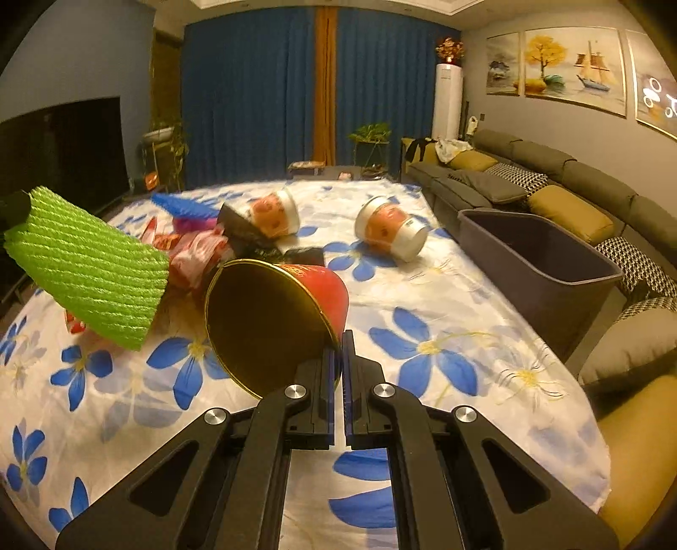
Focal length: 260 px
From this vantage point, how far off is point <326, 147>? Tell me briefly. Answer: Point <326, 147> has a depth from the camera of 118.8 in.
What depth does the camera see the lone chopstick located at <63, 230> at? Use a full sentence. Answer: I'd need a view that shows the lone chopstick, and this one doesn't.
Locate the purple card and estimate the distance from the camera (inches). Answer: I don't see the purple card anywhere in the frame.
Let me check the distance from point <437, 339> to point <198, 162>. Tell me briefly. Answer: The distance separating point <437, 339> and point <198, 162> is roughly 142.2 in.
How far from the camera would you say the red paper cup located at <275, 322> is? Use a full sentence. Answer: From where the picture was taken, the red paper cup located at <275, 322> is about 5.8 in away.
